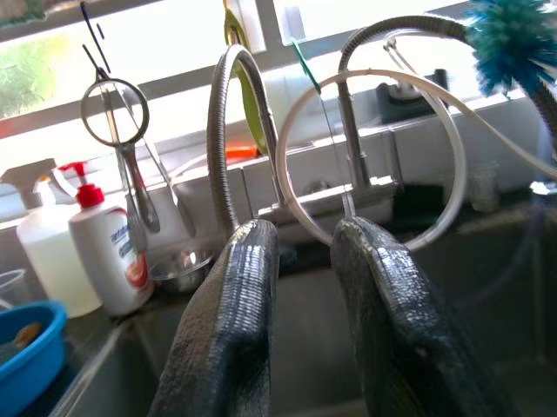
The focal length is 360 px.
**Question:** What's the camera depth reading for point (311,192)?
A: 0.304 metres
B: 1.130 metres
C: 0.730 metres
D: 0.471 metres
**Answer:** D

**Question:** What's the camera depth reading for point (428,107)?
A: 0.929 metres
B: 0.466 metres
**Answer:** B

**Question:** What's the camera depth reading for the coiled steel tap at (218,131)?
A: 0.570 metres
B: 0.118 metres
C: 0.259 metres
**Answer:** C

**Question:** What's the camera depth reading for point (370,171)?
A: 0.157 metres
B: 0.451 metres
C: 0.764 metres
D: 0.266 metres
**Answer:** B

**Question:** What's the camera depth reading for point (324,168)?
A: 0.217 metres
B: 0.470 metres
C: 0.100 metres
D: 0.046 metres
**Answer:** B

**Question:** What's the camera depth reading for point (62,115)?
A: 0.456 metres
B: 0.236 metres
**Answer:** A

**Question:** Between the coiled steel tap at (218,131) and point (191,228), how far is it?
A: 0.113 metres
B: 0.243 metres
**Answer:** B

